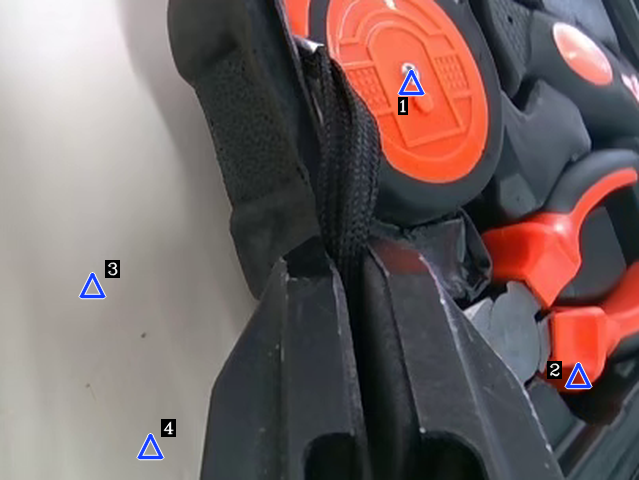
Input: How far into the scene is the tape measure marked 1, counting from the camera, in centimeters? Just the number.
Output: 13
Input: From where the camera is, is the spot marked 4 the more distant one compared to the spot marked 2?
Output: no
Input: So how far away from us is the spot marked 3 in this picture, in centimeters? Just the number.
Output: 11
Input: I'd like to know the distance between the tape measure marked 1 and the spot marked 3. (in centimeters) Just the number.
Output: 7
